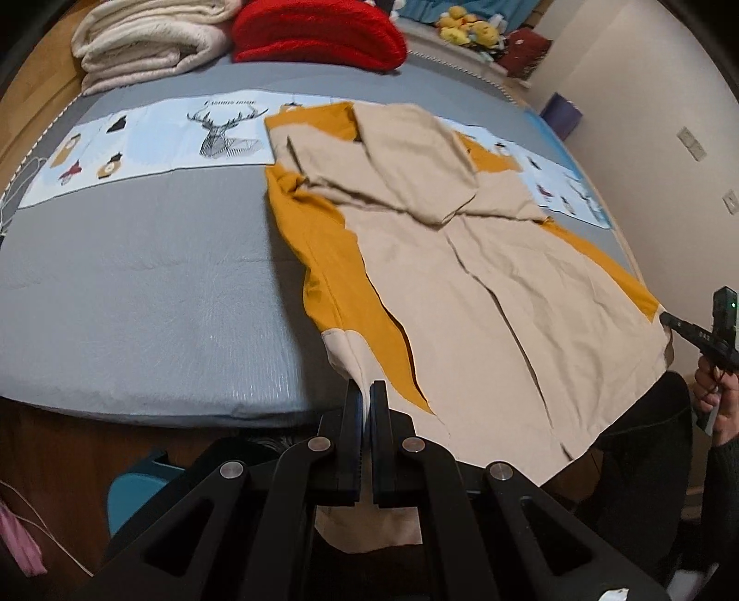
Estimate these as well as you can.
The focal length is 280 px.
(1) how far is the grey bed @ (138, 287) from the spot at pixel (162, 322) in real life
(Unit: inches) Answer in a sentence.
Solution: Measured point to point, the spot at pixel (162, 322) and the grey bed @ (138, 287) are 2.6 inches apart.
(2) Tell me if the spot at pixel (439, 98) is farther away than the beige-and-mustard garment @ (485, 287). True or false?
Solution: true
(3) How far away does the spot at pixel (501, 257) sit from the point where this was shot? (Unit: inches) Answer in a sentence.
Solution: The spot at pixel (501, 257) lies at roughly 15.3 inches from the camera.
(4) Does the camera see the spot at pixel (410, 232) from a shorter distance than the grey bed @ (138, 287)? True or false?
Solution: false
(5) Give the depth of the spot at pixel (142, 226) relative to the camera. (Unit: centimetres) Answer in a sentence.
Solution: Seen from the camera, the spot at pixel (142, 226) lies at a depth of 29.9 centimetres.
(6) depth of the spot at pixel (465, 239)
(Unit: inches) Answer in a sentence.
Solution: From the lens, the spot at pixel (465, 239) is about 15.9 inches away.
